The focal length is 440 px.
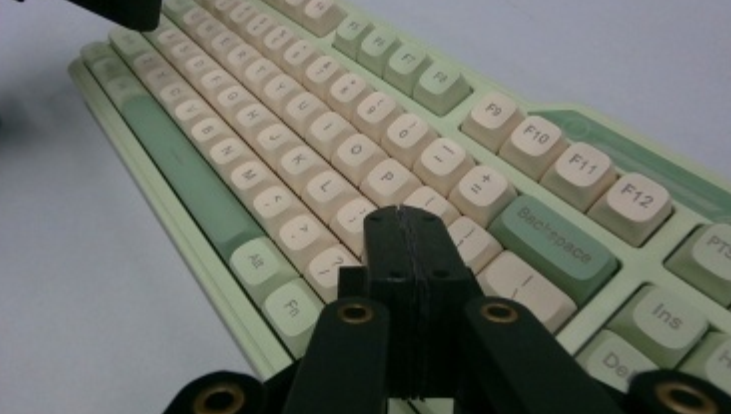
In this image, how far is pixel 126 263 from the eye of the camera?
19.5 cm

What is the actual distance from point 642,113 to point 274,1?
19.6 centimetres

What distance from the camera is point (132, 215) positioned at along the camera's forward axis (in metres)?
0.21

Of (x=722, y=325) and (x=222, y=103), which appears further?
(x=222, y=103)

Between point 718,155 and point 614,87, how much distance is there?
54 millimetres

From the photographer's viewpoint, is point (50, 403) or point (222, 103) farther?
point (222, 103)

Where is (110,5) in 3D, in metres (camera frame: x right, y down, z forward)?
(-0.115, -0.091, 0.194)

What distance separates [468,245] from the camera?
0.461 feet

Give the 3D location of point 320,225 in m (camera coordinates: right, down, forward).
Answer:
(-0.016, 0.007, 0.158)

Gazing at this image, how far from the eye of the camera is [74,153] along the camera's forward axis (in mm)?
246

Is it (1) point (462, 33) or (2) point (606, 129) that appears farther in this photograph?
(1) point (462, 33)

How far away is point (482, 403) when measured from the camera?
0.209ft

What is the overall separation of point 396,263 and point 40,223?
0.725 feet

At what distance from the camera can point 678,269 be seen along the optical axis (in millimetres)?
127

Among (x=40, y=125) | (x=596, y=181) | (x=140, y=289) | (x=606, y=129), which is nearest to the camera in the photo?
(x=596, y=181)

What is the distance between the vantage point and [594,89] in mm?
213

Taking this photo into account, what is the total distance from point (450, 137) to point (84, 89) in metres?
0.21

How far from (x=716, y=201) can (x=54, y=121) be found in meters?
0.33

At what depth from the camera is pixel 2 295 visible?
7.70 inches

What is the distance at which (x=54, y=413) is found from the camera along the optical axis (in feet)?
0.53

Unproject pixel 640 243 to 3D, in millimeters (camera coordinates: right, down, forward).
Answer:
(85, 11, 134)

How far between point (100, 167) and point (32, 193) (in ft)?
0.13

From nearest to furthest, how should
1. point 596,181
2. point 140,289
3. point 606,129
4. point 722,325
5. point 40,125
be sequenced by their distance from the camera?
1. point 722,325
2. point 596,181
3. point 606,129
4. point 140,289
5. point 40,125
